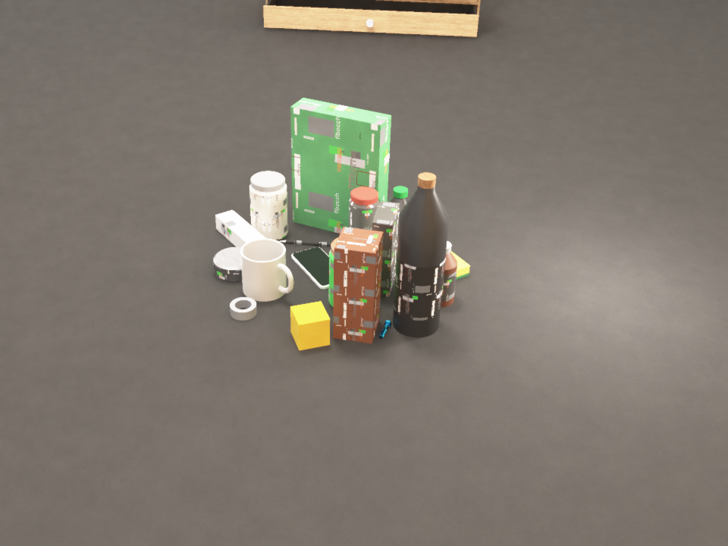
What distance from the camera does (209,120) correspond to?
238.1cm

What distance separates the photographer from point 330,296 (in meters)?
1.637

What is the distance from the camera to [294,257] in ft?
5.838

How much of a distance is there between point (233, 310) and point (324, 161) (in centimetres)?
40.2

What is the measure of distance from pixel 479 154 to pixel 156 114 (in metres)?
0.918

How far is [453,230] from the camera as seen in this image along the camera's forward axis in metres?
1.909

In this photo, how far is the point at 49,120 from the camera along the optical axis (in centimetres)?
235.0

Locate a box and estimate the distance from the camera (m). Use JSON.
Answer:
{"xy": [335, 160], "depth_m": 1.788}

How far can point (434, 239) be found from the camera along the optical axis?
1461 millimetres

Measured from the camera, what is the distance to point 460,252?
183.1cm

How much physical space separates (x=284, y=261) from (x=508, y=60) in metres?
1.548

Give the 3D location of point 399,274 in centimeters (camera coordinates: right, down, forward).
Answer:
(6.3, 0.2, 152.4)

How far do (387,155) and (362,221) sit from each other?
15.8 centimetres

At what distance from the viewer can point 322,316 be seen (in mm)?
1524

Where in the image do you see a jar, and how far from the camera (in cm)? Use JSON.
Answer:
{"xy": [268, 205], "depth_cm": 178.7}

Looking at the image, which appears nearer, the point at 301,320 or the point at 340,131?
the point at 301,320

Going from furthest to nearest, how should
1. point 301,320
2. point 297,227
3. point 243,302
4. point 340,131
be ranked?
point 297,227
point 340,131
point 243,302
point 301,320

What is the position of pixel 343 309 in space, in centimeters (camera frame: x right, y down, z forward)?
(-3.6, 6.6, 152.5)

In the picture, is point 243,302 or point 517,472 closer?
point 517,472
